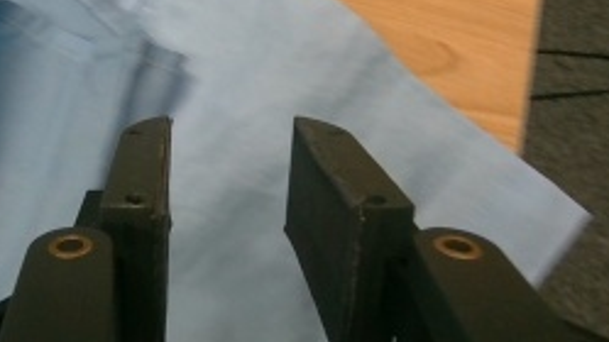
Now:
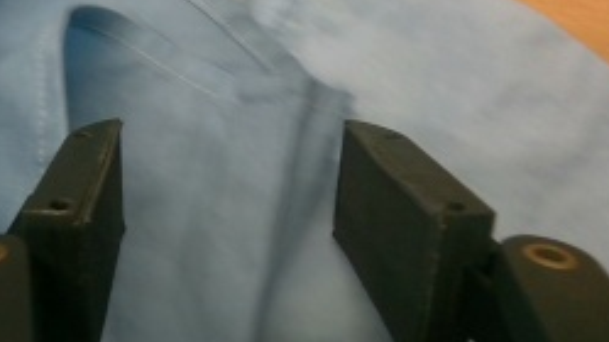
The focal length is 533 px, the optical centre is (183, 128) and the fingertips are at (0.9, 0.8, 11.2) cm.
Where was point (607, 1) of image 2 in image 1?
[383, 0]
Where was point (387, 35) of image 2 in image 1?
[223, 19]
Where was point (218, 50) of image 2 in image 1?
[84, 26]
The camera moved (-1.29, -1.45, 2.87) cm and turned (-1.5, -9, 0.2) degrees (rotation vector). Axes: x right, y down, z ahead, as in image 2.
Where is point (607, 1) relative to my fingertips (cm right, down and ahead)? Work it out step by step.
Match in image 1: (383, 0)
Lens distortion: small
Without the rotation = (383, 0) rotated by (1.5, 9, -0.2) degrees = (487, -26)
Disparity in x = 487 - 607 = -120 px
Pixels from centre = 487 - 183 = 304 px
Depth = (focal length · move right - pixels from centre · move ahead) / disparity = (533 · (-1.29) - 304 · 2.87) / (-120) = (-687.57 - 872.48) / (-120) = -1560.05 / (-120) = 13.0 cm
Right of the camera ≈ 10.5 cm
Down from the camera ≈ -3.1 cm
From the fingertips = (right, down, depth) - fingertips = (10.5, -3.1, 13.0) - (0.9, 0.8, 11.2) = (9.6, -3.9, 1.8) cm
Between the fingers? no
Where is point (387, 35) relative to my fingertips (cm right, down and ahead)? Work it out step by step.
Match in image 1: (223, 19)
Lens distortion: small
Without the rotation = (223, 19) rotated by (1.5, 9, -0.2) degrees = (309, 1)
Disparity in x = 309 - 387 = -78 px
Pixels from centre = 309 - 183 = 126 px
Depth = (focal length · move right - pixels from centre · move ahead) / disparity = (533 · (-1.29) - 126 · 2.87) / (-78) = (-687.57 - 361.62) / (-78) = -1049.19 / (-78) = 13.5 cm
Right of the camera = (x - centre x) · depth / focal length = (387 - 183) · 13.5 / 533 = 5.2 cm
Down from the camera = (y - centre y) · depth / focal length = (35 - 128) · 13.5 / 533 = -2.4 cm
From the fingertips = (right, down, depth) - fingertips = (5.2, -2.4, 13.5) - (0.9, 0.8, 11.2) = (4.3, -3.2, 2.3) cm
Between the fingers? no
